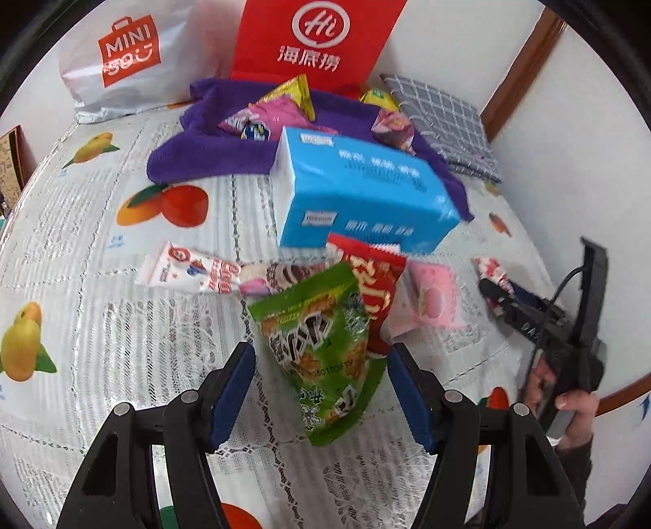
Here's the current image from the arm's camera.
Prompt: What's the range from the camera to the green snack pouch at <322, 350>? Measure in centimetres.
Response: About 10.7 centimetres

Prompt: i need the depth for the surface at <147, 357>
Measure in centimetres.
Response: About 11.6 centimetres

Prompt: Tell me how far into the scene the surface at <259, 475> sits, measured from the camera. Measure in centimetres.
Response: About 10.4 centimetres

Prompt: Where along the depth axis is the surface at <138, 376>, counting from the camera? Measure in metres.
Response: About 0.108 metres

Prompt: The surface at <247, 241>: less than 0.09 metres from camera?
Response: No

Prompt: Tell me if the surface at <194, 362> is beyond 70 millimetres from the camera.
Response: Yes

